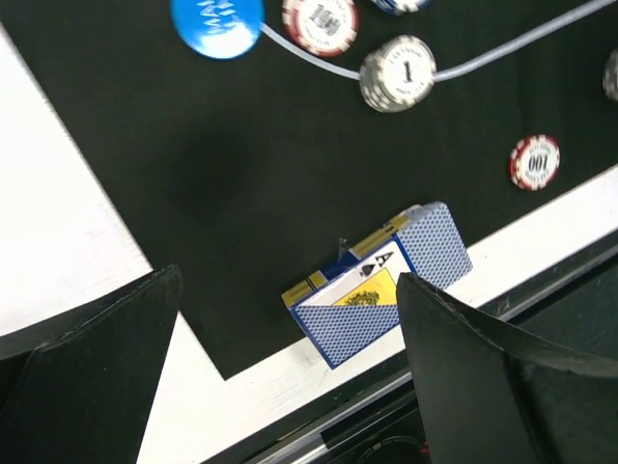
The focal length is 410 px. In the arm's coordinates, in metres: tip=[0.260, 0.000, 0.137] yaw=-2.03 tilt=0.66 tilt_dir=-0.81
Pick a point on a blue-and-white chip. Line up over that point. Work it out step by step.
Blue-and-white chip: pixel (216, 12)
Spot straight below the gripper: (246, 207)
Offset right in the picture ≈ -0.014 m
Offset up in the picture ≈ 0.115 m
Picture right, in the arm's axes = (cos(yaw), sin(yaw)) = (cos(-2.03), sin(-2.03)) = (-0.443, -0.896)
Picture up, in the arm's axes = (-sin(yaw), cos(yaw)) = (0.896, -0.443)
Move = offset right * picture right + offset up * picture up = -0.014 * (-0.443, -0.896) + 0.115 * (0.896, -0.443) = (0.109, -0.038) m
Target = tip + move = (0.260, 0.000) + (0.109, -0.038) = (0.369, -0.038) m
Distance to move = sqrt(0.109^2 + (-0.038)^2) = 0.115 m
Lined up already (within 0.02 m)? 0.115 >= 0.02, so no
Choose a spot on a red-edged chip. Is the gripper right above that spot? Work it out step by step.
Red-edged chip: pixel (534, 165)
Spot straight below the gripper: (246, 207)
Offset right in the picture ≈ 0.221 m
Offset up in the picture ≈ 0.023 m
Picture right, in the arm's axes = (cos(yaw), sin(yaw)) = (cos(-2.03), sin(-2.03)) = (-0.443, -0.896)
Picture up, in the arm's axes = (-sin(yaw), cos(yaw)) = (0.896, -0.443)
Move = offset right * picture right + offset up * picture up = 0.221 * (-0.443, -0.896) + 0.023 * (0.896, -0.443) = (-0.077, -0.208) m
Target = tip + move = (0.260, 0.000) + (-0.077, -0.208) = (0.183, -0.208) m
Distance to move = sqrt((-0.077)^2 + (-0.208)^2) = 0.222 m
Lined up (within 0.02 m)? 0.222 >= 0.02, so no
